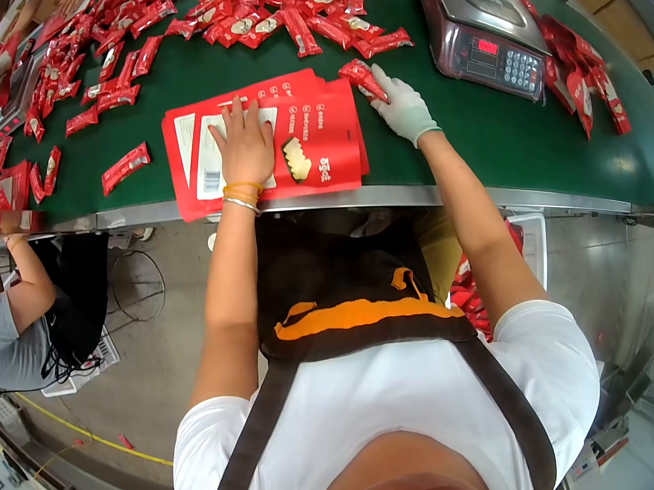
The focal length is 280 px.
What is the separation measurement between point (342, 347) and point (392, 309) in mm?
69

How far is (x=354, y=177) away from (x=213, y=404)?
0.36 metres

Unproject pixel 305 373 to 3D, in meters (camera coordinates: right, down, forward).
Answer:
(-0.019, 0.123, 0.240)

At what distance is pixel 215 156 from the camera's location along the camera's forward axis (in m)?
0.44

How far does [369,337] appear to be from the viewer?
25.8cm

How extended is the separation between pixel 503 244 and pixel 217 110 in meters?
0.52

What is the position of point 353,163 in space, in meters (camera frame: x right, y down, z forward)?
(0.041, -0.123, 0.402)

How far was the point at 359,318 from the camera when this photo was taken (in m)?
0.28

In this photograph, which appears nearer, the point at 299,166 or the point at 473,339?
the point at 473,339

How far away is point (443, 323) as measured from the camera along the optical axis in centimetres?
24.9

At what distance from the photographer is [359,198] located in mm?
488

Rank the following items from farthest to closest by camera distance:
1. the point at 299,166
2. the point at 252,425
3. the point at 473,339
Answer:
the point at 299,166 > the point at 473,339 > the point at 252,425

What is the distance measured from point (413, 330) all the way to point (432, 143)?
0.933 ft

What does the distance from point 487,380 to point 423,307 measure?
0.12m

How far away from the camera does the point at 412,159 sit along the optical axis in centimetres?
46.9

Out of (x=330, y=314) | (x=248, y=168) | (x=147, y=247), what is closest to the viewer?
(x=330, y=314)

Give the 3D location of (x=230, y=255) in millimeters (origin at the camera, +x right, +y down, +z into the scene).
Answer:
(-132, 15, 358)

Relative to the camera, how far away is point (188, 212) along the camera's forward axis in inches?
16.74

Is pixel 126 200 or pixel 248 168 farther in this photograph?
pixel 126 200

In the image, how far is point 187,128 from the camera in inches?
16.47

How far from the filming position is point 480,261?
1.119 feet

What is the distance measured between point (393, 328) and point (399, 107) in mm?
339

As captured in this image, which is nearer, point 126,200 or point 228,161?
point 228,161
